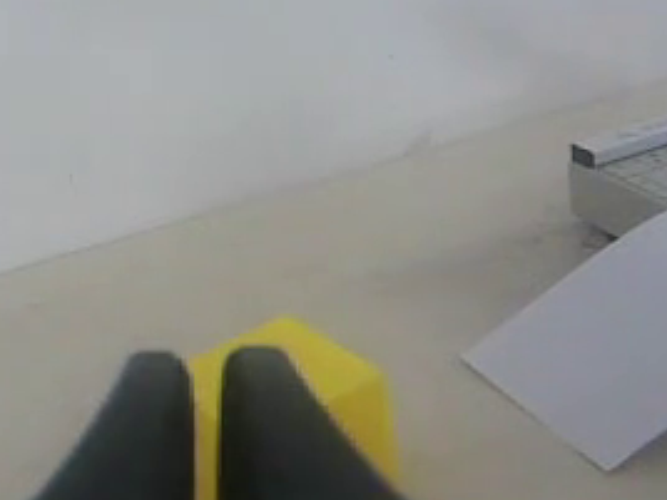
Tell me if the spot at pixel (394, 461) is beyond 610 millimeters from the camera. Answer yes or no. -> No
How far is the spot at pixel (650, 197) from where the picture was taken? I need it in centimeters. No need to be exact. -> Looks like 60 centimeters.
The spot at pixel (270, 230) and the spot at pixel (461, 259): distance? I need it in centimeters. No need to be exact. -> 12 centimeters or so.
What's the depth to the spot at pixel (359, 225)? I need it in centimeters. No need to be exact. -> 69 centimeters.
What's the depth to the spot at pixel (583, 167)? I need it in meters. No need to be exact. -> Its depth is about 0.64 meters.
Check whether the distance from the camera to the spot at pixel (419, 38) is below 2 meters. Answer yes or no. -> Yes
